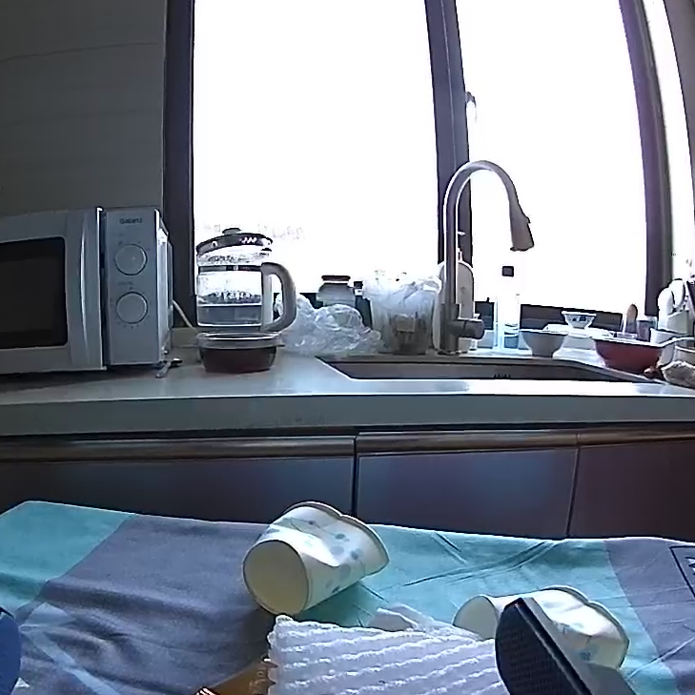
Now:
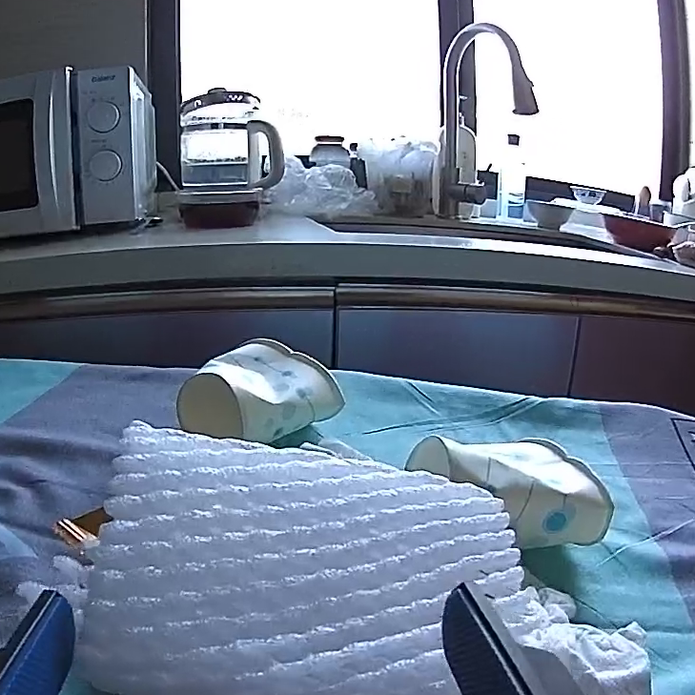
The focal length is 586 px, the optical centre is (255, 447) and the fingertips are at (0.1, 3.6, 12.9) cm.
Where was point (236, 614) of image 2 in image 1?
out of view
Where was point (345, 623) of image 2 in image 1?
out of view
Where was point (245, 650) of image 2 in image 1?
out of view
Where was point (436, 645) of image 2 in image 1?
out of view
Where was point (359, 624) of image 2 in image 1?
out of view
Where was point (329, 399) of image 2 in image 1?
[376, 558]
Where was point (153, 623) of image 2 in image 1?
out of view
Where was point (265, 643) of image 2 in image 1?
out of view
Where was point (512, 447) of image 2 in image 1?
[540, 597]
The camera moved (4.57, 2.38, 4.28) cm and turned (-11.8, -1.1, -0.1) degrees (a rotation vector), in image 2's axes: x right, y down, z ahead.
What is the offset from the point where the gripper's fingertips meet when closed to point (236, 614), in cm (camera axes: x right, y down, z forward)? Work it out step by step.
Same point in image 1: out of view, so can't triangulate
Depth ≈ 12.6 cm
Right of the camera = (x - centre x) * depth / focal length = (236 - 255) * 12.6 / 586 = -0.4 cm
Down from the camera = (y - centre y) * depth / focal length = (614 - 447) * 12.6 / 586 = 3.6 cm
Offset = (right, down, depth) - fingertips = (-0.4, 3.6, 12.6) - (0.1, 3.6, 12.9) = (-0.5, 0.0, -0.3) cm
Would the fingertips close on that exact spot? yes
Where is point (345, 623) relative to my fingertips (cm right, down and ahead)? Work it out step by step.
Same point in image 1: out of view, so can't triangulate
Depth ≈ 12.7 cm
Right of the camera ≈ 2.0 cm
Down from the camera ≈ 4.0 cm
Offset = (right, down, depth) - fingertips = (2.0, 4.0, 12.7) - (0.1, 3.6, 12.9) = (1.9, 0.4, -0.2) cm
Would the fingertips close on that exact spot? yes
